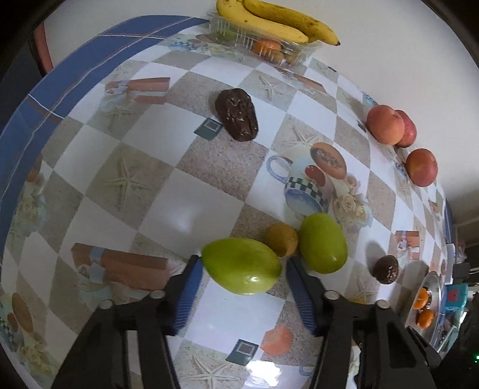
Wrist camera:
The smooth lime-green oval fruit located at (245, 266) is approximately 5.1 cm in width.
